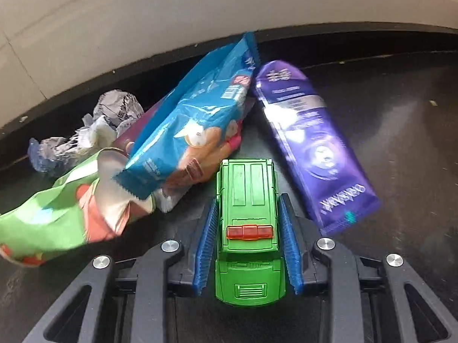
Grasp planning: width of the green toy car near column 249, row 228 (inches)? 1.1 in
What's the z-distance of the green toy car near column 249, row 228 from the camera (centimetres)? 9.7 cm
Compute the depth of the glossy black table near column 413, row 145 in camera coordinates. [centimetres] 16.8 cm
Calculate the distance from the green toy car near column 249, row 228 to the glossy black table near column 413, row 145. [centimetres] 17.0 cm
